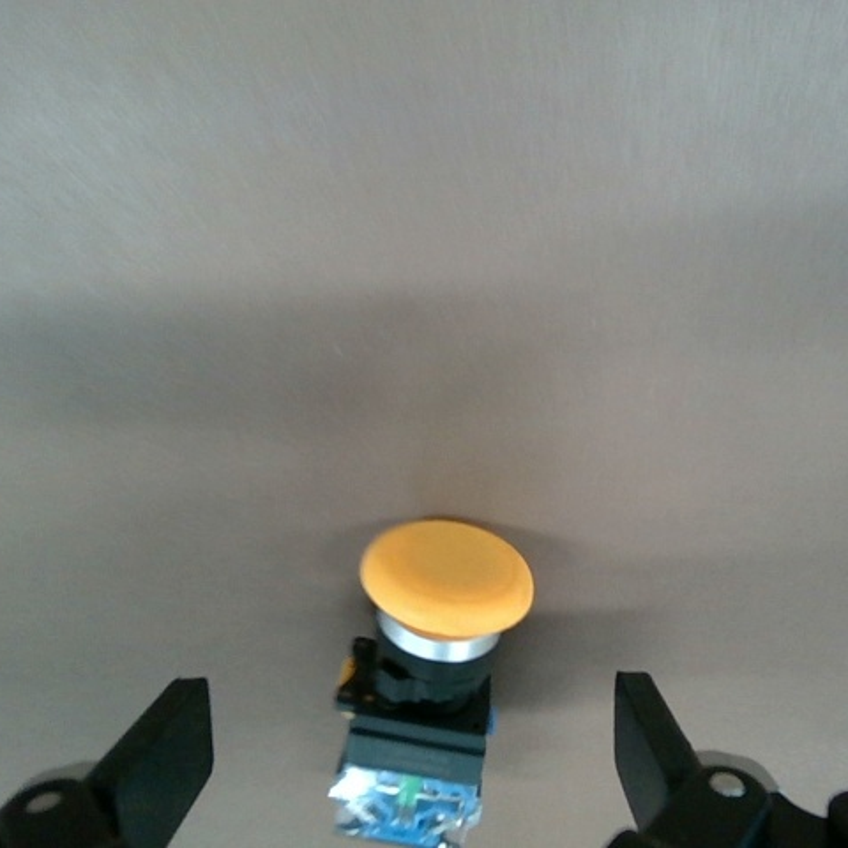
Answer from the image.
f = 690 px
1. How far to the side of the end effector does the orange-capped button at pixel column 444, row 578 lie in inches? Just the number. Positive means left.
-0.3
2. Distance of the orange-capped button at pixel column 444, row 578 from the lens in inches? Just the number.
5.9
